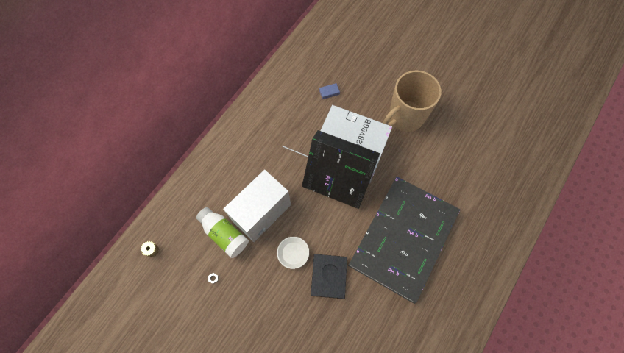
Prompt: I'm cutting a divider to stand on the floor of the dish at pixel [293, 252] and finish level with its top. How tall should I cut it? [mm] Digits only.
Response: 9

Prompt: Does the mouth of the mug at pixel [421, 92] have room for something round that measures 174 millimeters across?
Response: No.

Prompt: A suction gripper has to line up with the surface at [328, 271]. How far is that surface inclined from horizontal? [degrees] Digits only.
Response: 0

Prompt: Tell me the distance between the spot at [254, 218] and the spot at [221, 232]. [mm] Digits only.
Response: 79

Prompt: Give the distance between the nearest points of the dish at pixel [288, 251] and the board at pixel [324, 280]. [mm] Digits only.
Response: 9

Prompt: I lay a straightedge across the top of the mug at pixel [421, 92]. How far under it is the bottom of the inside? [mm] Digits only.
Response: 99

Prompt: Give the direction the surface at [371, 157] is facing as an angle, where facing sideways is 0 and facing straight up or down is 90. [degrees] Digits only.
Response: 65

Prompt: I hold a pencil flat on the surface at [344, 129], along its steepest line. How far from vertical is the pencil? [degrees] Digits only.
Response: 90

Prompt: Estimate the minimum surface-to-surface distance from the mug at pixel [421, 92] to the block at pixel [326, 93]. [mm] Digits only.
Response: 111

